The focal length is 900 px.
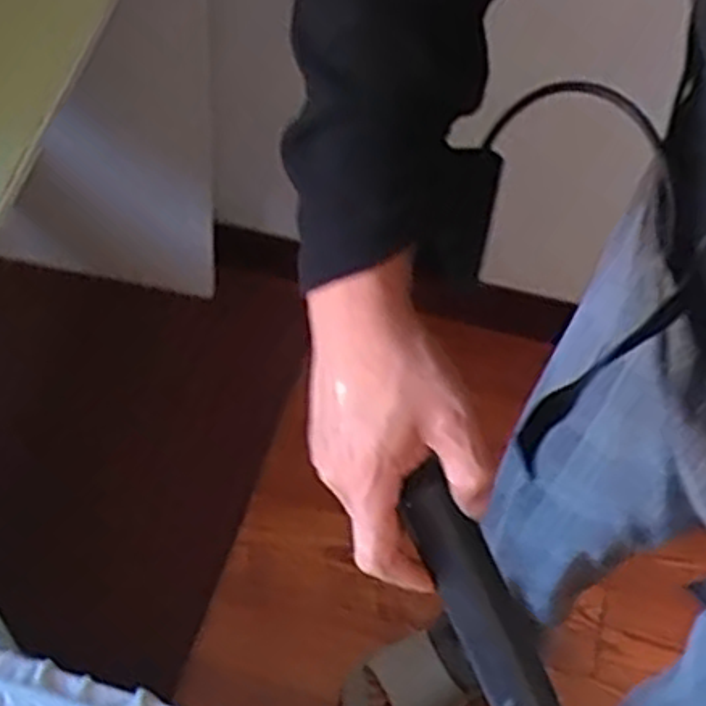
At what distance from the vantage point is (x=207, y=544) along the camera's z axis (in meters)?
1.637

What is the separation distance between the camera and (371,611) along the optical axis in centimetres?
128.6

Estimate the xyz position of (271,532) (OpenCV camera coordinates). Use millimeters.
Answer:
(-120, 265, 1311)

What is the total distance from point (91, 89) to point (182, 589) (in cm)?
89.6

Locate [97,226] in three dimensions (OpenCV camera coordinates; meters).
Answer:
(-0.353, -0.173, 1.251)

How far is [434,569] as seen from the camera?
48.0 cm

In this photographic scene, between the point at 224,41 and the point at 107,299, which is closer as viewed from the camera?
the point at 224,41

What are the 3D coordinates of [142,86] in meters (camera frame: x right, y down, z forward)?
(-0.274, -0.339, 1.204)

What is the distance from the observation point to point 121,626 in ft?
4.989

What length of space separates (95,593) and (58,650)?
0.370 feet

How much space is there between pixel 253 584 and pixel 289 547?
76 mm

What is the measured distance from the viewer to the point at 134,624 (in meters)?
1.538

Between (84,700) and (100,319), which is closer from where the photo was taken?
(84,700)

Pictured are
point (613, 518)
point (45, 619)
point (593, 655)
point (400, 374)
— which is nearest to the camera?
point (400, 374)

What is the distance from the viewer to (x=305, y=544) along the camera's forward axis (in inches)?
51.76

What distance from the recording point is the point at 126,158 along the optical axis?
123.3cm

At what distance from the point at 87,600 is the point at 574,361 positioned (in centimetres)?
106.4

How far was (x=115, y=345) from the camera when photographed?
1.470 m

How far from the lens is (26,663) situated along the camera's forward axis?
28.78 inches

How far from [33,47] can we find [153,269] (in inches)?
14.70

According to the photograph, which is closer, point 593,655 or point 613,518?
point 613,518

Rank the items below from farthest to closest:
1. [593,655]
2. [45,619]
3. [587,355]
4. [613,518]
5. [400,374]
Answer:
1. [45,619]
2. [593,655]
3. [613,518]
4. [587,355]
5. [400,374]

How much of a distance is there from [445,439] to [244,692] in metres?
0.896
